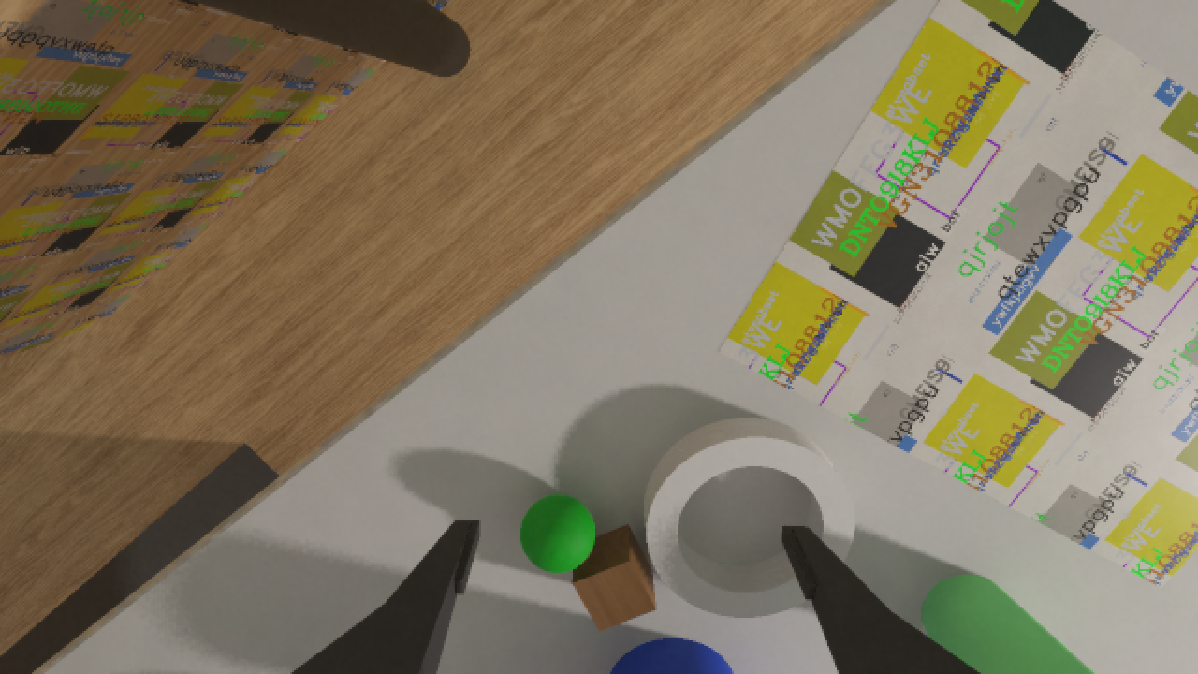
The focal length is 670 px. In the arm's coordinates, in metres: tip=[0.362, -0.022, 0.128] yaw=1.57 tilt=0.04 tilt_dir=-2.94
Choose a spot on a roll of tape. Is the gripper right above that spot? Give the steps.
Roll of tape: at (721, 454)
Where the gripper would land: (618, 329)
Gap right in the picture: about 0.053 m
Gap up in the picture: about -0.057 m
Picture right, in the arm's axes = (cos(yaw), sin(yaw)) = (cos(1.57), sin(1.57)) = (0.001, 1.000)
Picture up, in the arm's axes = (-sin(yaw), cos(yaw)) = (-1.000, 0.001)
Move = gap right * picture right + gap up * picture up = 0.053 * (0.001, 1.000) + (-0.057) * (-1.000, 0.001) = (0.057, 0.053) m
Goal = tip + move = (0.362, -0.022) + (0.057, 0.053) = (0.419, 0.031) m
Distance to move = sqrt(0.057^2 + 0.053^2) = 0.078 m
Lined up (within 0.02 m)? 0.078 >= 0.02, so no
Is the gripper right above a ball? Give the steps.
Ball: at (556, 534)
Where the gripper would land: (618, 329)
Gap right in the picture: about -0.029 m
Gap up in the picture: about -0.097 m
Picture right, in the arm's axes = (cos(yaw), sin(yaw)) = (cos(1.57), sin(1.57)) = (0.001, 1.000)
Picture up, in the arm's axes = (-sin(yaw), cos(yaw)) = (-1.000, 0.001)
Move = gap right * picture right + gap up * picture up = -0.029 * (0.001, 1.000) + (-0.097) * (-1.000, 0.001) = (0.097, -0.029) m
Goal = tip + move = (0.362, -0.022) + (0.097, -0.029) = (0.459, -0.051) m
Distance to move = sqrt(0.097^2 + (-0.029)^2) = 0.101 m
Lined up (within 0.02 m)? 0.101 >= 0.02, so no
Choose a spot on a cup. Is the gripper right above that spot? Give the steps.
Cup: at (993, 630)
Where the gripper would land: (618, 329)
Gap right in the picture: about 0.192 m
Gap up in the picture: about -0.139 m
Picture right, in the arm's axes = (cos(yaw), sin(yaw)) = (cos(1.57), sin(1.57)) = (0.001, 1.000)
Picture up, in the arm's axes = (-sin(yaw), cos(yaw)) = (-1.000, 0.001)
Move = gap right * picture right + gap up * picture up = 0.192 * (0.001, 1.000) + (-0.139) * (-1.000, 0.001) = (0.139, 0.192) m
Goal = tip + move = (0.362, -0.022) + (0.139, 0.192) = (0.501, 0.170) m
Distance to move = sqrt(0.139^2 + 0.192^2) = 0.237 m
Lined up (within 0.02 m)? 0.237 >= 0.02, so no
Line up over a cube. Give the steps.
Cube: at (614, 579)
Where the gripper would land: (618, 329)
Gap right in the picture: about 0.001 m
Gap up in the picture: about -0.125 m
Picture right, in the arm's axes = (cos(yaw), sin(yaw)) = (cos(1.57), sin(1.57)) = (0.001, 1.000)
Picture up, in the arm's axes = (-sin(yaw), cos(yaw)) = (-1.000, 0.001)
Move = gap right * picture right + gap up * picture up = 0.001 * (0.001, 1.000) + (-0.125) * (-1.000, 0.001) = (0.125, 0.001) m
Goal = tip + move = (0.362, -0.022) + (0.125, 0.001) = (0.487, -0.021) m
Distance to move = sqrt(0.125^2 + 0.001^2) = 0.125 m
Lined up before moving (within 0.02 m)? 0.125 >= 0.02, so no
